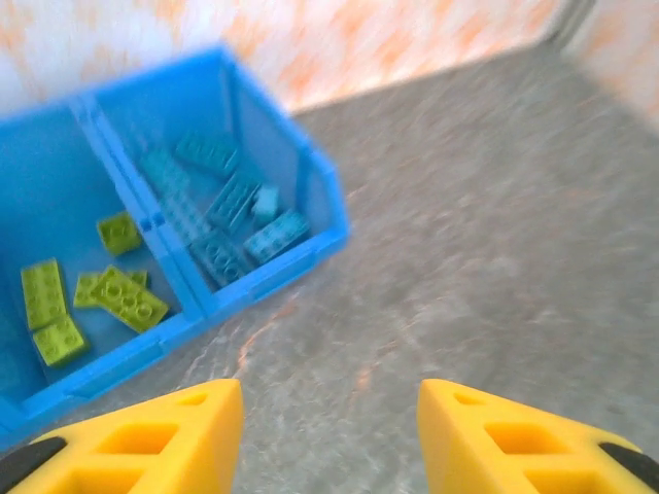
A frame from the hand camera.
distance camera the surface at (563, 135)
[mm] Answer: 562
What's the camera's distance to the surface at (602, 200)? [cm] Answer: 50.8
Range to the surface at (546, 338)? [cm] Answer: 40.9
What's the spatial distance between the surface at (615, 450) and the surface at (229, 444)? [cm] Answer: 6.8
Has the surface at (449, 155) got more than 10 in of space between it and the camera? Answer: Yes.
